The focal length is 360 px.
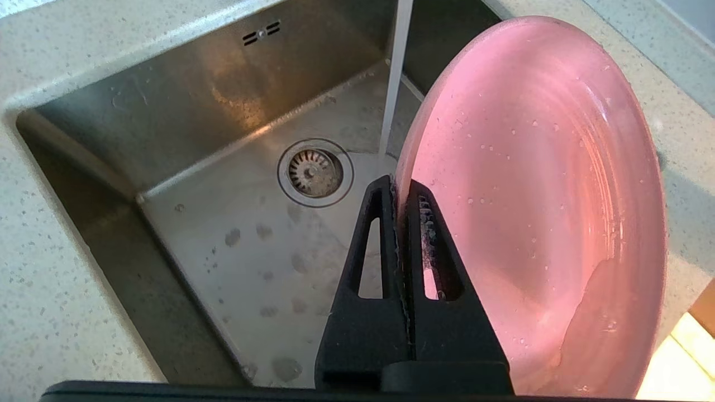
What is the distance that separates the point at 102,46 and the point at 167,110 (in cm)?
9.5

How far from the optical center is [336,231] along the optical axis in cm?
54.2

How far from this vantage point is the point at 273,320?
0.49 meters

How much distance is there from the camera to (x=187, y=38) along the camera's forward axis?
1.252 ft

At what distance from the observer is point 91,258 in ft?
0.95

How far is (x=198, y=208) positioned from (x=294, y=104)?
0.724ft

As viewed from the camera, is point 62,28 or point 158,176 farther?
point 158,176

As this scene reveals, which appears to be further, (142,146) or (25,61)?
(142,146)

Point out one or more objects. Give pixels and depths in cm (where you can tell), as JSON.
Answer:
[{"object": "sink", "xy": [223, 240], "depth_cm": 51.7}, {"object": "pink plate", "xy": [536, 195]}, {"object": "drain strainer", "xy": [314, 172], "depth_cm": 57.3}]

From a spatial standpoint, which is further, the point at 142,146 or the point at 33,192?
the point at 142,146

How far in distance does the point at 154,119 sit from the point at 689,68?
0.64 m

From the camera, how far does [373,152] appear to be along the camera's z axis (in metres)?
0.60

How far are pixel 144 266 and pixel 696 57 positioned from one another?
0.68 m

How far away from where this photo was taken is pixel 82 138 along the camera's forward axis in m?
0.39

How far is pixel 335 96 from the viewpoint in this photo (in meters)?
0.62

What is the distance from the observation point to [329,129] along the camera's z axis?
1.976 feet

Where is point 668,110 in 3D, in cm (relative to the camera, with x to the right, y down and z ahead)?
(34.9, -10.5, 40.5)

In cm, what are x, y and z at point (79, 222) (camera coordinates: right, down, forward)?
(-23.8, 1.6, 31.3)
